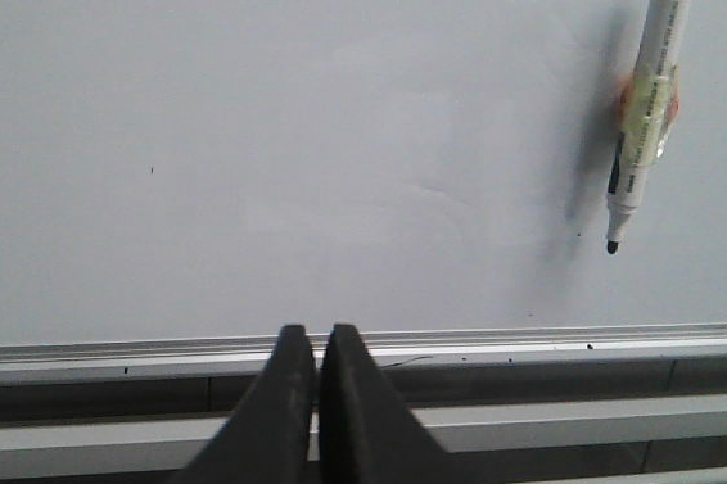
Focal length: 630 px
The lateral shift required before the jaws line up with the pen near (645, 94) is 137 millimetres right.
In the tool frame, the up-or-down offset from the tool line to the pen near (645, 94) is 16 millimetres up.
